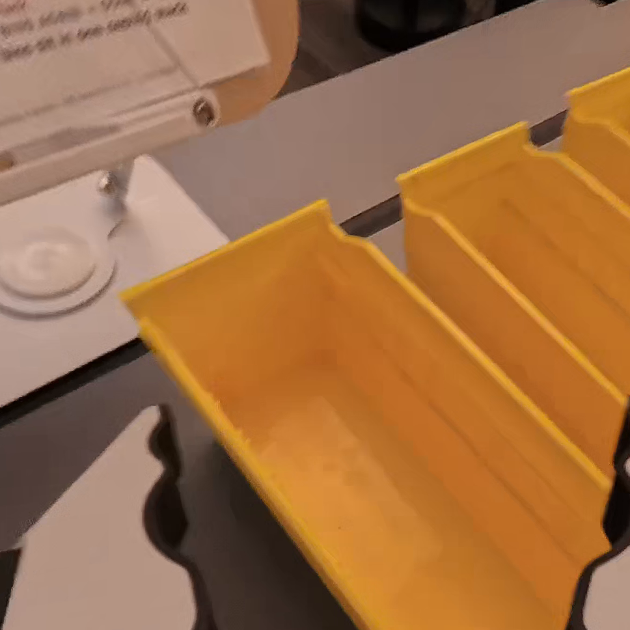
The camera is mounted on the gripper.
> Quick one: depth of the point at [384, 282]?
0.256 m from the camera.
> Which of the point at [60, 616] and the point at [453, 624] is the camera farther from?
The point at [453, 624] is further away.
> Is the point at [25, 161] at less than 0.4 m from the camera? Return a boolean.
true
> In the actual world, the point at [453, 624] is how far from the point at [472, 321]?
0.178 m or so.
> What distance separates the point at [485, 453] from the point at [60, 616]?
Best guess: 0.208 m.
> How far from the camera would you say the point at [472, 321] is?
Somewhere near 0.320 m.
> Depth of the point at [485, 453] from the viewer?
It's about 0.240 m away.
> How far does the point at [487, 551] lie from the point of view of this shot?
That's 0.261 m.
